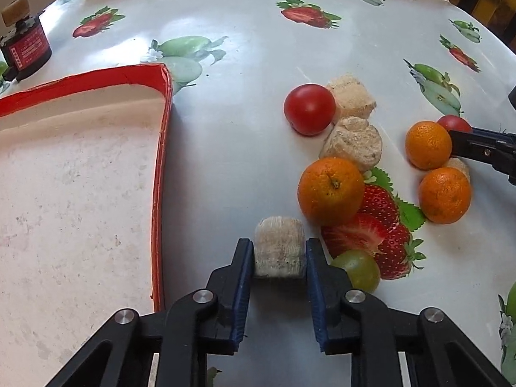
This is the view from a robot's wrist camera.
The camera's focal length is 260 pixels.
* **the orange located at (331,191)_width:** 3.4 cm
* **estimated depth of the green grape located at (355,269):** 10.9 cm
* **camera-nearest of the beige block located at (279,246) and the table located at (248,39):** the beige block
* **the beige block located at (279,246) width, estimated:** 2.3 cm
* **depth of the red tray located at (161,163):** 11.6 cm
